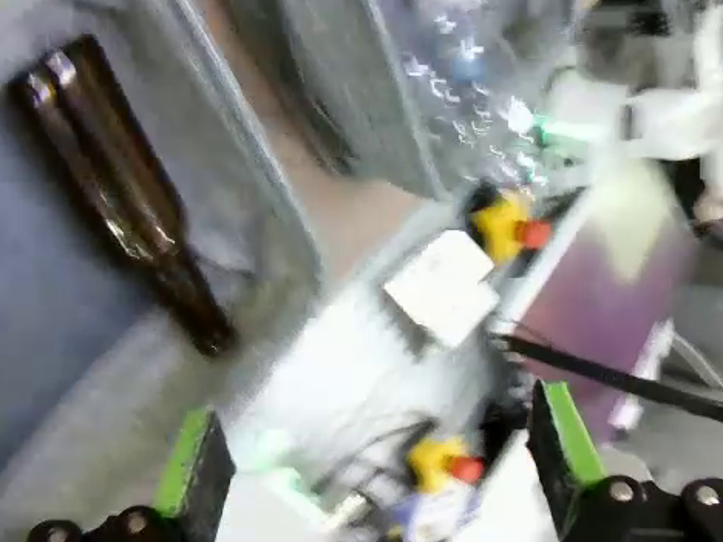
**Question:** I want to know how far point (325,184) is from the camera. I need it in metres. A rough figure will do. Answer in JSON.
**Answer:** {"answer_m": 0.41}

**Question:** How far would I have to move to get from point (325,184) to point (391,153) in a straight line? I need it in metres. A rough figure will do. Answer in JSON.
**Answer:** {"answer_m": 0.09}

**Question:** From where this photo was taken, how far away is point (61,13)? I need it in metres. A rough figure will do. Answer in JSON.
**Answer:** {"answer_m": 0.24}

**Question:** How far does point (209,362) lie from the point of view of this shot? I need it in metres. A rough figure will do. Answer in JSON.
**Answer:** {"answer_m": 0.34}

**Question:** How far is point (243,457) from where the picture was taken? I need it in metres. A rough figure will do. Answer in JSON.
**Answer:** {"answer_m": 0.58}

